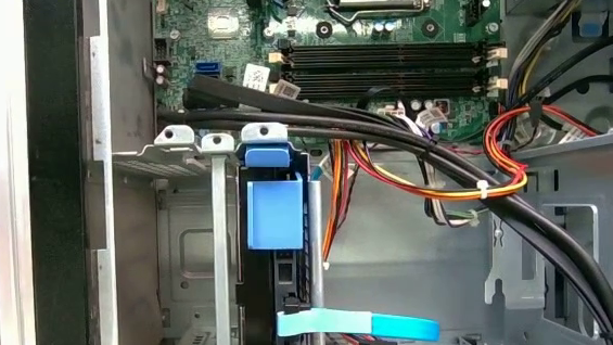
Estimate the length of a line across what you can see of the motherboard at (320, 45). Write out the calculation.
True size ≈ 23.0 cm
Edges: (154, 45), (490, 45)
Apparent size = 490 - 154 = 336 px
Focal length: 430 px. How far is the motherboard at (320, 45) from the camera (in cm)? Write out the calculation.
Depth = focal length · true size / apparent size = 430 · 23.0 / 336 = 29.4 cm
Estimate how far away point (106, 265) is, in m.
0.155
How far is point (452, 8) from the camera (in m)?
0.301
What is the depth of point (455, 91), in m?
0.297
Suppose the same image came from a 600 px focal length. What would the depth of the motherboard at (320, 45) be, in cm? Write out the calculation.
Depth = focal length · true size / apparent size = 600 · 23.0 / 336 = 41.1 cm
